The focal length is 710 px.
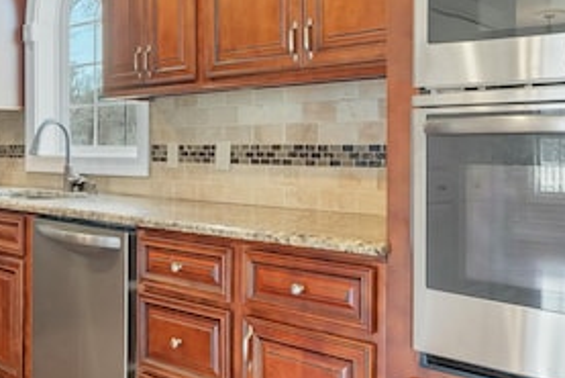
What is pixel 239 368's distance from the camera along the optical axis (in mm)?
2197

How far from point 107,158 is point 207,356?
1734 mm

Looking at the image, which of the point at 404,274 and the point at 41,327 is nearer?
the point at 404,274

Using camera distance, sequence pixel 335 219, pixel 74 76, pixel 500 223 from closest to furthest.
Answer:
pixel 500 223, pixel 335 219, pixel 74 76

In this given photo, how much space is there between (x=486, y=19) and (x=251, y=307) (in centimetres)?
103

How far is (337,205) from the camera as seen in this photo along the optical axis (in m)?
2.77

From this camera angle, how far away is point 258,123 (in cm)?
302

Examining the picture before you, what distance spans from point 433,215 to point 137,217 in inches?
42.6

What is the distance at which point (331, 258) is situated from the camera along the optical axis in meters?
1.98

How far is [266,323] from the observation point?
213 cm

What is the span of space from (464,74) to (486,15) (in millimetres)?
141

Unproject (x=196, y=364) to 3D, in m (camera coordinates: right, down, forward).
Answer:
(-0.28, 0.56, 2.31)

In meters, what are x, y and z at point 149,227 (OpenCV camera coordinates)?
(-0.46, 0.13, 2.42)

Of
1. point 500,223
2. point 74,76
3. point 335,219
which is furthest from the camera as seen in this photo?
point 74,76

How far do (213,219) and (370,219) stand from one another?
0.56 metres

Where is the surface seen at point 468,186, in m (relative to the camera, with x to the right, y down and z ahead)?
(0.42, -0.01, 1.76)

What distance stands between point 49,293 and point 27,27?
6.60 feet

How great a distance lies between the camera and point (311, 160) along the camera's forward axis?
284cm

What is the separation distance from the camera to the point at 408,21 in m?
1.83

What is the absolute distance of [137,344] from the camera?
2483mm

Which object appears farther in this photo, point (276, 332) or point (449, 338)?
point (276, 332)

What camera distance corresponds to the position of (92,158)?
12.4 feet

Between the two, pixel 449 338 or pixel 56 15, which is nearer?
pixel 449 338
